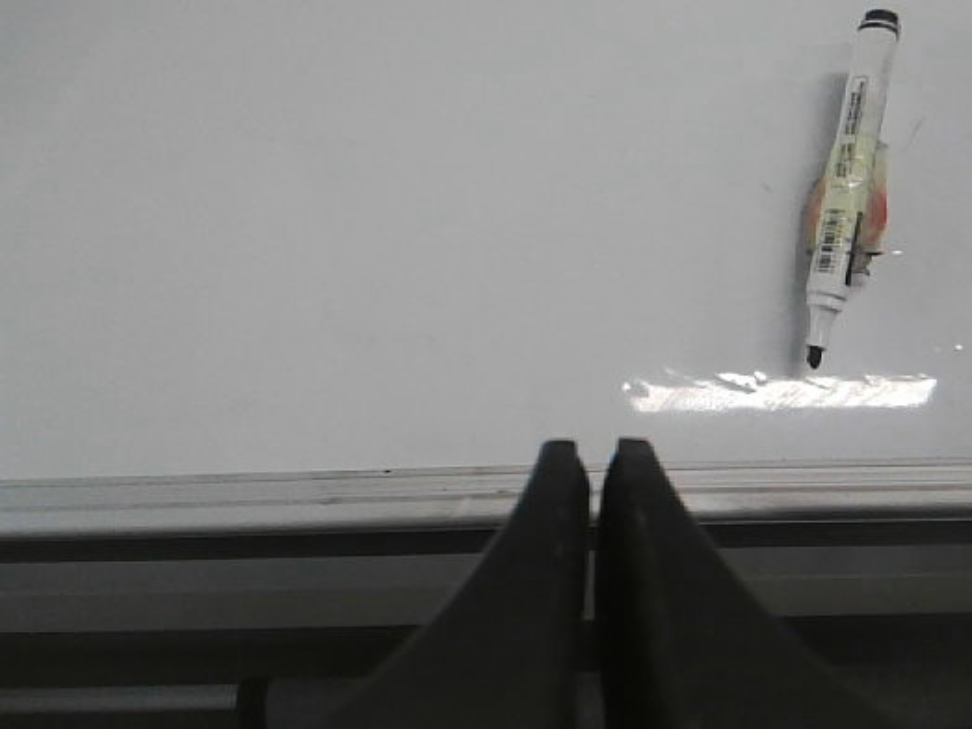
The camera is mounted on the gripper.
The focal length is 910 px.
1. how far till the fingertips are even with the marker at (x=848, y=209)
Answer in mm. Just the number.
218
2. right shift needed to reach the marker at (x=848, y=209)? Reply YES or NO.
YES.
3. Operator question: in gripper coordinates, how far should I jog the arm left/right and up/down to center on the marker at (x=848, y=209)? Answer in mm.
right: 95, down: 33
